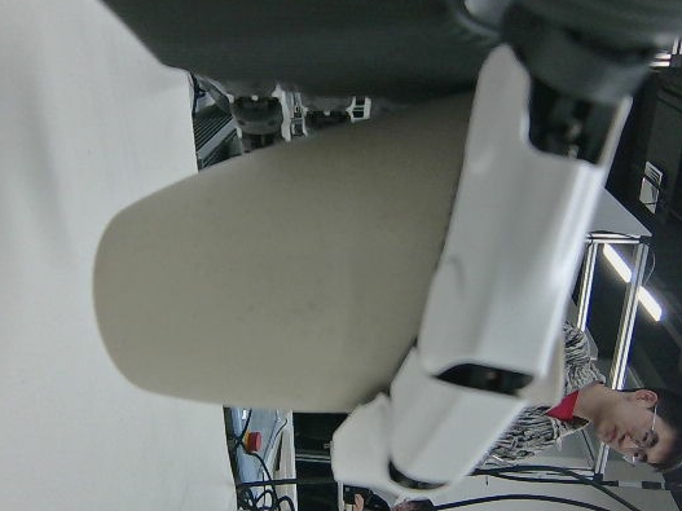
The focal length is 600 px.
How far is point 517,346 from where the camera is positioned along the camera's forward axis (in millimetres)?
90

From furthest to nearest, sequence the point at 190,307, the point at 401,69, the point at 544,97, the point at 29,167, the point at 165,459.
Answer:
1. the point at 165,459
2. the point at 29,167
3. the point at 190,307
4. the point at 401,69
5. the point at 544,97

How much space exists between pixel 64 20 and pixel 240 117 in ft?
0.728

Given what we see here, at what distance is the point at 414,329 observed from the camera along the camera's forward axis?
108mm

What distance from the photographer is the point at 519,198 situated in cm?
8.2

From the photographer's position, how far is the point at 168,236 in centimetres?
12.7

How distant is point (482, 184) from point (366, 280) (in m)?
0.032

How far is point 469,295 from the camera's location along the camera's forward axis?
0.089 meters

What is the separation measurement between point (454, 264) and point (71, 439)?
326mm

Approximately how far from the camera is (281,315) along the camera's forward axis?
0.378ft

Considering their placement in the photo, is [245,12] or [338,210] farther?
[338,210]

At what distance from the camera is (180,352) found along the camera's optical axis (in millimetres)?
126

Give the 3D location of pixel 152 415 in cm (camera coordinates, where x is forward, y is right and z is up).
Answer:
(45.8, -14.5, -12.4)

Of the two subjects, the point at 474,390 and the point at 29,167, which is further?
the point at 29,167

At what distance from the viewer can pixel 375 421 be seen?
0.114 meters

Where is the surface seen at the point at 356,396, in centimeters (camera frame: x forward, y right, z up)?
(11.8, 0.3, -2.8)

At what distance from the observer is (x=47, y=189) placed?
315mm

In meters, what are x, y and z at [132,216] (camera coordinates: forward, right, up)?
(0.136, -0.048, 0.009)

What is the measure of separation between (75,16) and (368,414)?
31.7 centimetres

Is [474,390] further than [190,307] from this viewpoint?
No

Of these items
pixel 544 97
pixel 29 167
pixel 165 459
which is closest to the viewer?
pixel 544 97

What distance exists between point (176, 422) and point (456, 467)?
17.75 inches
